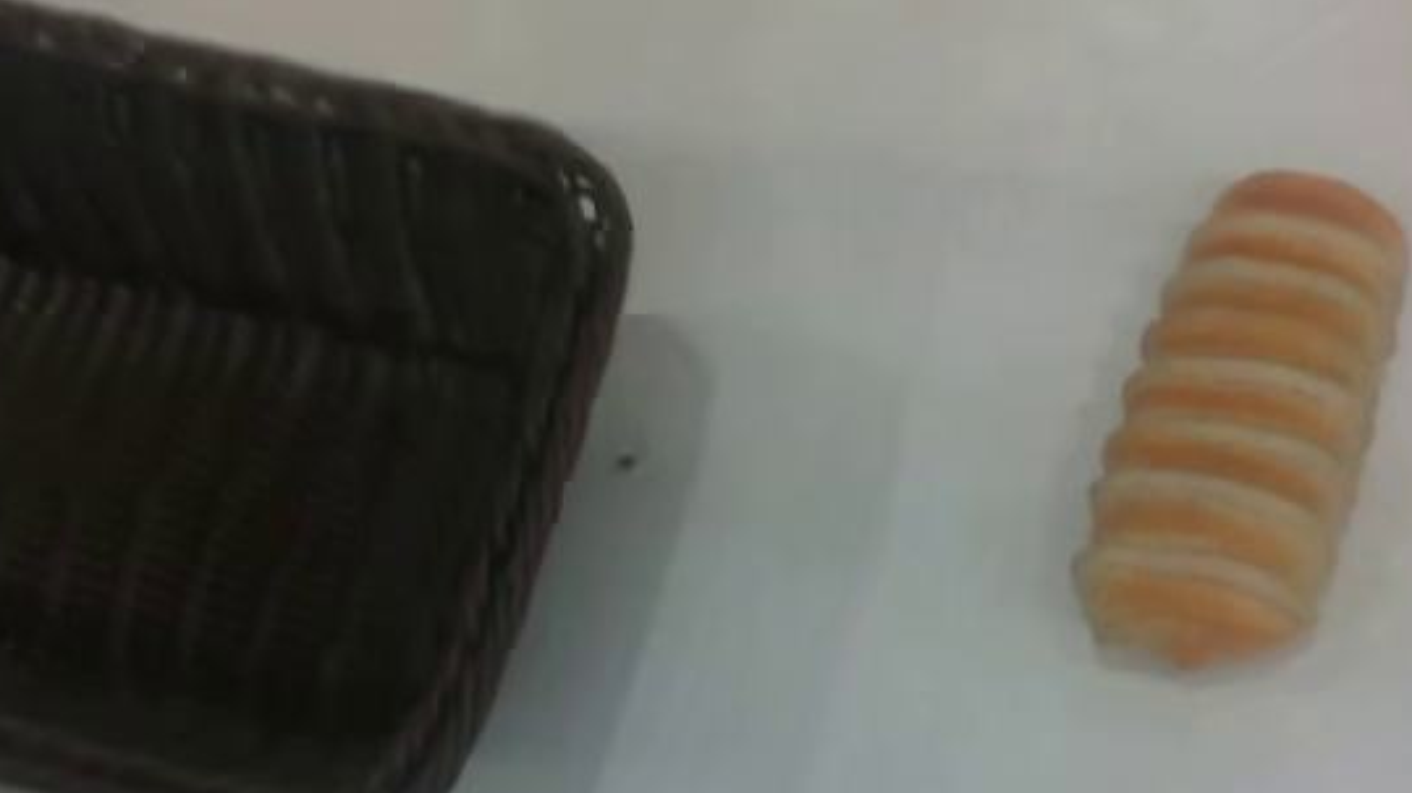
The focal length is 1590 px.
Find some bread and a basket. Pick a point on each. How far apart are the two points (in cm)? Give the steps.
Bread: pixel (1235, 456), depth ~ 41.1 cm
Basket: pixel (255, 331), depth ~ 51.8 cm
Difference across the image ~ 28.7 cm
Depth difference = 51.8 - 41.1 = 10.7 cm
Distance = sqrt(difference across the image**2 + depth difference**2) = sqrt(28.7**2 + 10.7**2) = 30.6 cm
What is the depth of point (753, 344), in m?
0.501
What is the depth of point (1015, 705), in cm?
44.1
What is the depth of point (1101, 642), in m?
0.440
